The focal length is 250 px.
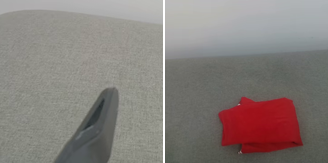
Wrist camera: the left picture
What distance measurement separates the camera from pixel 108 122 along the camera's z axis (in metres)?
0.090

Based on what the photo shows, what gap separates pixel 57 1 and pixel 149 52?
0.364 metres

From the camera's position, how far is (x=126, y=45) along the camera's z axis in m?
0.381

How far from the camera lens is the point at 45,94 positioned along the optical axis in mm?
309

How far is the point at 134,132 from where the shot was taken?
24.9 centimetres

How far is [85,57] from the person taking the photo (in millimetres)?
360

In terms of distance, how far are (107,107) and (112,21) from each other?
15.74 inches

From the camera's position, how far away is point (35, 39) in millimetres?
420

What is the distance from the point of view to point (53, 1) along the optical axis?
651mm

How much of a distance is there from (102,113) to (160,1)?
55.3cm

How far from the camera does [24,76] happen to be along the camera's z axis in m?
0.341

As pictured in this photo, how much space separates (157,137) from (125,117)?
0.041 meters

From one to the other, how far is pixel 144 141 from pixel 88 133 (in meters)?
0.169

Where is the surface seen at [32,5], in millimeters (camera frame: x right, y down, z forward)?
(-119, -193, 675)

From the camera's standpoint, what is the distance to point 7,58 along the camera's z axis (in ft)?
1.245

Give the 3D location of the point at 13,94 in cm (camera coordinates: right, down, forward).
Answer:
(-7.2, 1.3, 31.5)

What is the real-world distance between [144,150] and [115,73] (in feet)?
0.399

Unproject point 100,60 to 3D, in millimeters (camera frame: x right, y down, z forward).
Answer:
(25, -29, 350)
